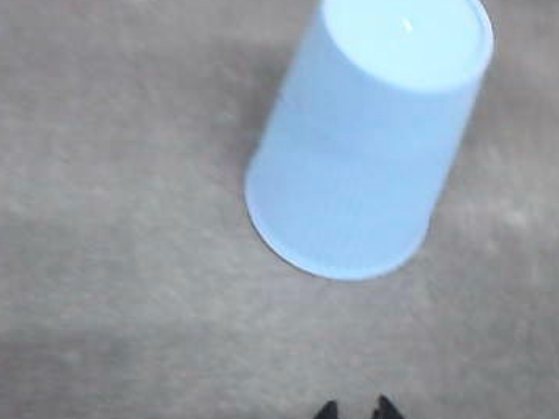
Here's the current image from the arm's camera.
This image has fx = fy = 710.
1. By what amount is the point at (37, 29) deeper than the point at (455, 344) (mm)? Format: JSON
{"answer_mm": 59}
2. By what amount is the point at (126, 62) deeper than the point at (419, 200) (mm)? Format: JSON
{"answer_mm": 77}
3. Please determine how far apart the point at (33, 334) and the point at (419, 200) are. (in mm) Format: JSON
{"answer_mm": 155}
